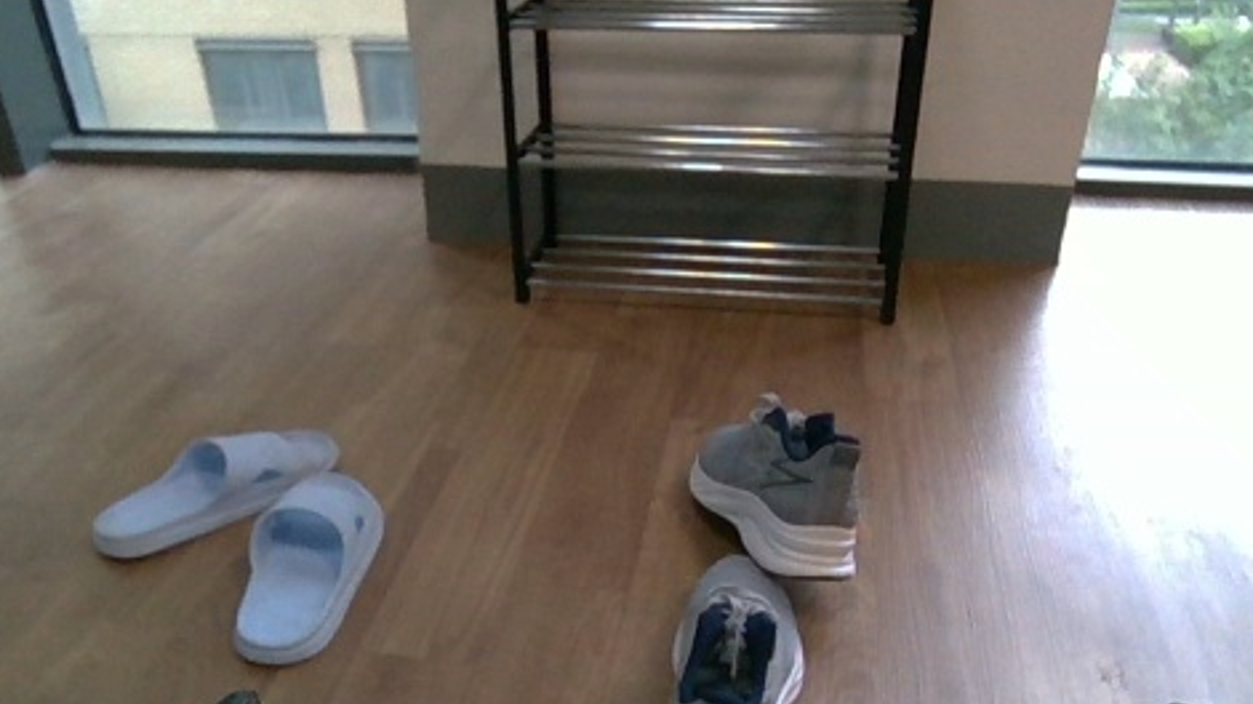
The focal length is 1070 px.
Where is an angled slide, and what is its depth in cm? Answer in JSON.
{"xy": [227, 478], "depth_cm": 103.2}
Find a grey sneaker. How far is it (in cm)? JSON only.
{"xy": [777, 473], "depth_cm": 95.5}
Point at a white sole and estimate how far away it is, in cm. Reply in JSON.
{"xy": [785, 548], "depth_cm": 92.3}
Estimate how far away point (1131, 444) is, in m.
1.140
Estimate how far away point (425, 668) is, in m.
0.856
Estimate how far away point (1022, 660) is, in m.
0.852
